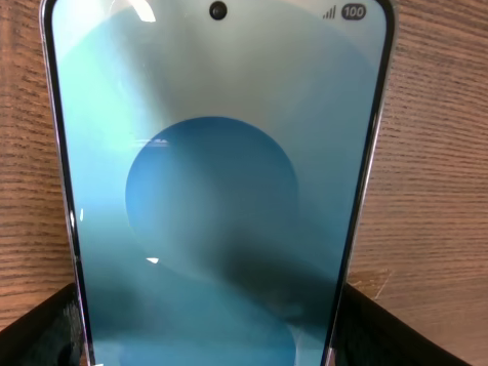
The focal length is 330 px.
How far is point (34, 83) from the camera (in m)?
0.076
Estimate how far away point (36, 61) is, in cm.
7.4
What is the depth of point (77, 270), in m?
0.082
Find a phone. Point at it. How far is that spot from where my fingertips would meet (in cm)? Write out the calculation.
Where the fingertips would meet: pixel (207, 300), depth ≈ 9.5 cm
Phone: pixel (217, 90), depth ≈ 6.8 cm
Forward = object depth − fingertip depth = 6.8 − 9.5 = -2.7 cm
Right of the fingertips ≈ 0.2 cm
Down from the fingertips ≈ -5.3 cm
Distance = √(forward² + right² + down²) = √((-2.7)² + 0.2² + (-5.3)²) = 6.0 cm
